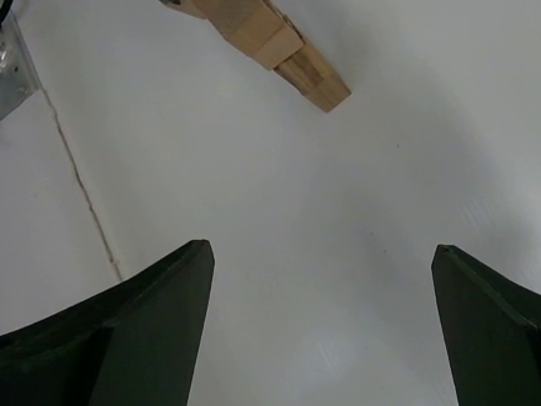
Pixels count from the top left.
Input: checking depth order, the tower at 294,63 or the surface at 409,33 nearer the camera?
[A] the tower at 294,63 [B] the surface at 409,33
Output: [A] the tower at 294,63
Input: checking depth order, the surface at 399,279 or the surface at 208,163 nearer the camera?
[A] the surface at 399,279 [B] the surface at 208,163
Output: [A] the surface at 399,279
Input: checking depth order, the surface at 504,212 or the surface at 151,96 nearer the camera?
[A] the surface at 151,96 [B] the surface at 504,212
Output: [B] the surface at 504,212
Input: Estimate depth: the surface at 136,51.
[A] 0.538 m [B] 0.307 m
Output: [A] 0.538 m
Input: Report the point-to-point distance between the tower at 294,63 and the surface at 198,131.
[A] 0.257 m [B] 0.183 m
Output: [B] 0.183 m
Input: How much distance separates the camera from the surface at 198,131?
[A] 0.497 m [B] 0.269 m
Output: [A] 0.497 m
Input: How far is the surface at 136,51 from the surface at 208,163?
[A] 0.155 m [B] 0.886 m [C] 0.277 m [D] 0.495 m
Output: [A] 0.155 m
